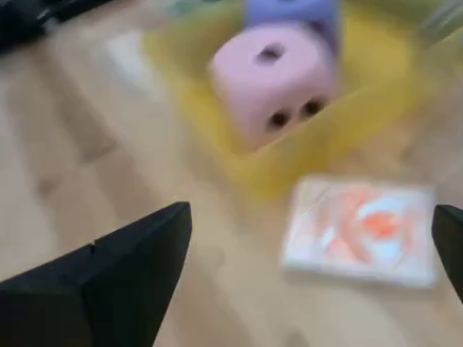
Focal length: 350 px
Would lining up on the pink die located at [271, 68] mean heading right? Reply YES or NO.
NO

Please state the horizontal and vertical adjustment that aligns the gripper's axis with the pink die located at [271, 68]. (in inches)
0.7 in to the left / 1.2 in up

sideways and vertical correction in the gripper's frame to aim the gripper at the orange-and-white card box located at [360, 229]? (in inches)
1.6 in to the right / 2.6 in down

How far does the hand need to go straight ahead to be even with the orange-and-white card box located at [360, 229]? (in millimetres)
approximately 97 mm

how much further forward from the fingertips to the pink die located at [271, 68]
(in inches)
approximately 5.7 in

